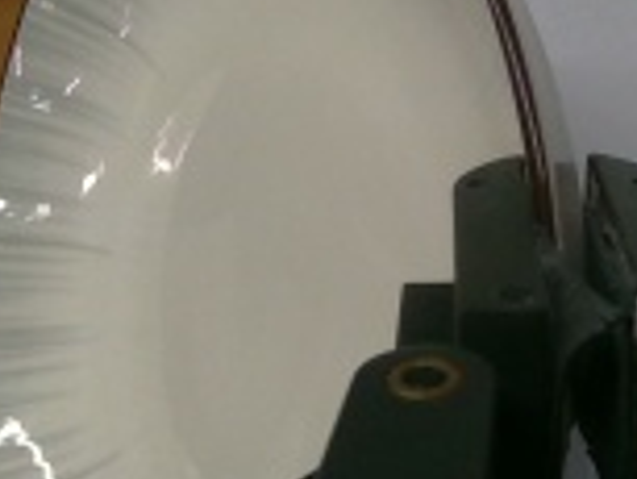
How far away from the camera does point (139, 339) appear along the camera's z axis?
21.8 cm

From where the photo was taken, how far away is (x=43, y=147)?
228 millimetres

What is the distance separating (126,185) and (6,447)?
63 mm

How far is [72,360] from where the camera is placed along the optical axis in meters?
0.22

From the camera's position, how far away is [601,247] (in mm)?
91

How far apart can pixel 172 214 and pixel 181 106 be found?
0.082 ft

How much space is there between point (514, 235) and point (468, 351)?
0.02 m

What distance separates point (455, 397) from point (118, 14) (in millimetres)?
171

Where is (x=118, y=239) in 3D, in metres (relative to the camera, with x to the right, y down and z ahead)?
(-0.045, 0.000, 0.223)

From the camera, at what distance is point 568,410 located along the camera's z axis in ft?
0.26

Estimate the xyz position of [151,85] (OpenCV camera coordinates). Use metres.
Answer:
(-0.038, -0.036, 0.219)

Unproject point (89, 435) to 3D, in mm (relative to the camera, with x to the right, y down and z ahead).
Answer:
(-49, 43, 214)

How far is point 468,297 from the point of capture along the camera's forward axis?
78 mm

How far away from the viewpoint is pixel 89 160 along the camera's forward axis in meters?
0.23

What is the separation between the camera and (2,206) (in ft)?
0.75

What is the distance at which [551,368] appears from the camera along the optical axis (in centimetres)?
7.7
